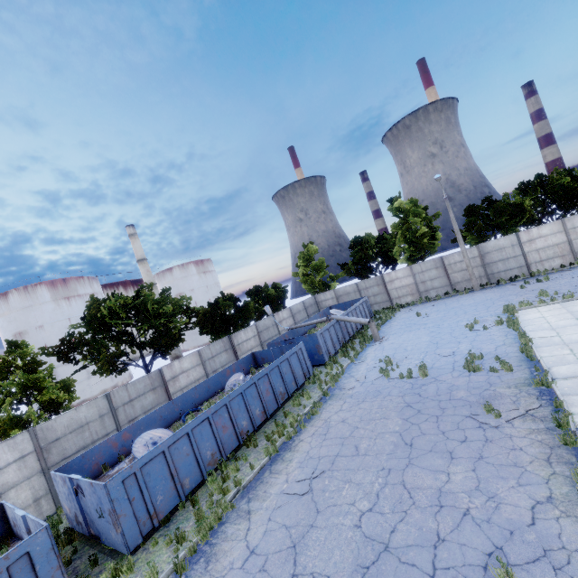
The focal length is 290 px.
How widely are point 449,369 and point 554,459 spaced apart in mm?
6138

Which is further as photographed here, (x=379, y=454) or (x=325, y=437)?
(x=325, y=437)

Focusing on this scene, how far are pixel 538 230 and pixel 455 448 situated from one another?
23.6m

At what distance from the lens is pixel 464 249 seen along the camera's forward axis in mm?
25047

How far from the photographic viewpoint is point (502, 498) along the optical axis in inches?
245

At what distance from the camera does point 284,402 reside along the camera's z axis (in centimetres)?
1524

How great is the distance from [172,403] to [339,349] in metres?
11.9

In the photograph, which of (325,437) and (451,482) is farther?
(325,437)

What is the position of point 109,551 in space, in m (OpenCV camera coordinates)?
(-5.47, 8.01, 8.82)

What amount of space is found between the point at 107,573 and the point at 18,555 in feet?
8.51

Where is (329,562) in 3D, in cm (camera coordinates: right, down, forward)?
(86, 582, 616)

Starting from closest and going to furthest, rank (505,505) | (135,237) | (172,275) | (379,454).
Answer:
(505,505), (379,454), (135,237), (172,275)

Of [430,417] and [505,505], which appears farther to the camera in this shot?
[430,417]

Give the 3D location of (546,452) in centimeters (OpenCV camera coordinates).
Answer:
(623, 394, 698)

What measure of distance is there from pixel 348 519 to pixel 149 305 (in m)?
17.3

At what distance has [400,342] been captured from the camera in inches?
734

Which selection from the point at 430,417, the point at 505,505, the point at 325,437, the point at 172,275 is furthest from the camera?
the point at 172,275

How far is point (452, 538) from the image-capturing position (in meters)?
5.77

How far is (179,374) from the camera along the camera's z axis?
1834 centimetres

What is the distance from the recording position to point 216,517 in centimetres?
841

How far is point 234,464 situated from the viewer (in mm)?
10609

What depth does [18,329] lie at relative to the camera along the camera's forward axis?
37531 mm

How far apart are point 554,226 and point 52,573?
33073 millimetres
